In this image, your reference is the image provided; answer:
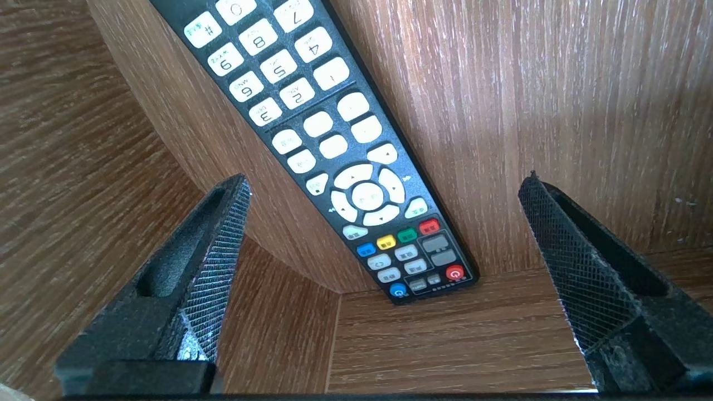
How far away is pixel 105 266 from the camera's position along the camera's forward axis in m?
0.128

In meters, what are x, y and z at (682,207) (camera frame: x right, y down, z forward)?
(0.141, 0.003, 0.153)

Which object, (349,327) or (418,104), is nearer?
(418,104)

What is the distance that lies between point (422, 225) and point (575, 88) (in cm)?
7.8

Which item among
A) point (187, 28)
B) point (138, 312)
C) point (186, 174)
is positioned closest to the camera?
point (138, 312)

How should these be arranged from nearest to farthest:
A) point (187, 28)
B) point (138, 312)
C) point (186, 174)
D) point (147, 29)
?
point (138, 312), point (187, 28), point (147, 29), point (186, 174)

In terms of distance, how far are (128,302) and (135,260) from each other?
0.271ft

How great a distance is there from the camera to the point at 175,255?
82 millimetres

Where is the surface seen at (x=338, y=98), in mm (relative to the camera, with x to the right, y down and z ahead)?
(-6, -36, 127)

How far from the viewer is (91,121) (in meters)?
0.135

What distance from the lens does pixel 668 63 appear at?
122mm

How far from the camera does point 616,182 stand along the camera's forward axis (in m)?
0.150

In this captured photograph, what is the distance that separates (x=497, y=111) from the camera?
140mm

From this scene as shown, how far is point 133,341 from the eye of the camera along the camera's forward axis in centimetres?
6.2

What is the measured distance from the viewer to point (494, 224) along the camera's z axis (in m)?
0.172

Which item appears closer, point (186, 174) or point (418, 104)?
point (418, 104)

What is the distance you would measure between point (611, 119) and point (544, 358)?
102 mm

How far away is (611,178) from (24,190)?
0.214m

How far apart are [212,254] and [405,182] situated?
0.276 feet

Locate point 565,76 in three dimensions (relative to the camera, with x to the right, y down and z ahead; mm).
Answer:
(76, -45, 129)

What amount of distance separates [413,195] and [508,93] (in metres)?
0.053

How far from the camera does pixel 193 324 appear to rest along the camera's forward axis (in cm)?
7.4

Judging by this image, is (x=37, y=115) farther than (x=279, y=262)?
No
